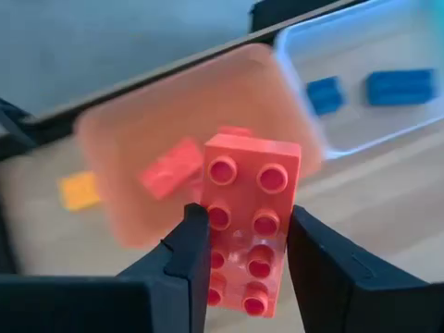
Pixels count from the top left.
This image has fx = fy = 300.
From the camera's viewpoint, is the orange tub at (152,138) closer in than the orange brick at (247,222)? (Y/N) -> N.
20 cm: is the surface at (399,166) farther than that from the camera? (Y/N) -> Y.
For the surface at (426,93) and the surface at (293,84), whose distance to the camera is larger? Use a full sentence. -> Comparing how far the surface at (426,93) and the surface at (293,84) are from the camera, the farther is the surface at (426,93).
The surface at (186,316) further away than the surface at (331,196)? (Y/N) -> N.
